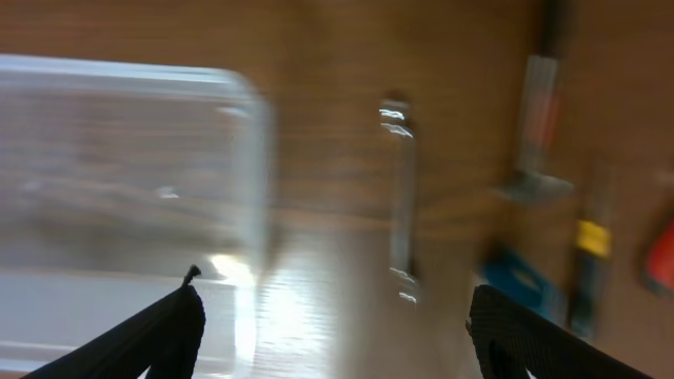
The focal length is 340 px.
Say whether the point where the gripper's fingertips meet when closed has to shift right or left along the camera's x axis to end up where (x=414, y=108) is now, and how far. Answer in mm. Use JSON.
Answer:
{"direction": "right", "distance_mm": 62}

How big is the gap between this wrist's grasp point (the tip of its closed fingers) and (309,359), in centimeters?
25.3

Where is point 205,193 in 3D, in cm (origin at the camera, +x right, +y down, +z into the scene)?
(-10.7, 0.4, 28.5)

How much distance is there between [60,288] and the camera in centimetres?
31.0

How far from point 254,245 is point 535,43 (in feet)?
0.890

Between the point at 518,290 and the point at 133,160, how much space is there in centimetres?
31.5

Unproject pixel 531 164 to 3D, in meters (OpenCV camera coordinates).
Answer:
(0.156, -0.018, 0.269)

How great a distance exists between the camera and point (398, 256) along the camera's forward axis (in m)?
0.290

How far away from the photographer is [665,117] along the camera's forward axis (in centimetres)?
25.7

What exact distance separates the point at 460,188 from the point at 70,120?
324 millimetres

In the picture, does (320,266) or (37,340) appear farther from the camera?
(37,340)

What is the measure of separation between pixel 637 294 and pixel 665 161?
113 mm

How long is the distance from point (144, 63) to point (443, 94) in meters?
0.234

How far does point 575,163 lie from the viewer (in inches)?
10.50

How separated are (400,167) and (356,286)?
0.361ft

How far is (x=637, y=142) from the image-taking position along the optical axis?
261 mm

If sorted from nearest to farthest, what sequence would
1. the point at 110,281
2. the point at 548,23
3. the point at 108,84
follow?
the point at 548,23, the point at 108,84, the point at 110,281

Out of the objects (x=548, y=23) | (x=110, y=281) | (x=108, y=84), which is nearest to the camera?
(x=548, y=23)

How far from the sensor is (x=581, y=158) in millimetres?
266

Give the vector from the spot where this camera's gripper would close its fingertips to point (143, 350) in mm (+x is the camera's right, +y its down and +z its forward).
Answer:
(-41, 0, -22)

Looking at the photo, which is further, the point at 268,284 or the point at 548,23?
the point at 268,284

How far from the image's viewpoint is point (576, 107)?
0.847 feet

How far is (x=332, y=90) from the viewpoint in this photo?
0.264m

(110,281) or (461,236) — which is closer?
(461,236)

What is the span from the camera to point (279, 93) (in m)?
0.266

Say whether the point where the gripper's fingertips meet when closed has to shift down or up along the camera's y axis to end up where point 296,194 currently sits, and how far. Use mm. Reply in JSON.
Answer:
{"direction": "up", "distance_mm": 30}

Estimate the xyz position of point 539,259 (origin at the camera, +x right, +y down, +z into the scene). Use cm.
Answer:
(17.2, 6.0, 28.4)
